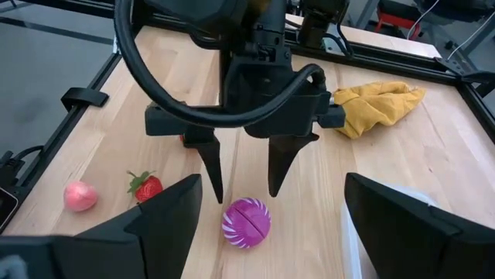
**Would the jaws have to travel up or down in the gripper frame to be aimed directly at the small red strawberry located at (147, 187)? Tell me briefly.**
The gripper should go down.

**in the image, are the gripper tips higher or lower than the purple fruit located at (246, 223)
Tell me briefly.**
The gripper tips are higher in the image.

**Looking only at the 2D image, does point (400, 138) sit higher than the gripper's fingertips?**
Yes.

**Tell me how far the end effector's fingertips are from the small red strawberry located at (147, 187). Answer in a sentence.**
The small red strawberry located at (147, 187) sits 21.8 cm from the gripper's fingertips.

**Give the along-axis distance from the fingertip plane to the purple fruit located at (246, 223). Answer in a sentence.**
Along the gripper's pointing direction, the purple fruit located at (246, 223) lies ahead of the fingertips by 12.2 cm.

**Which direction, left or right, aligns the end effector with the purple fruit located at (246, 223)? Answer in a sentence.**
To grasp the purple fruit located at (246, 223), the jaws have to slide left.

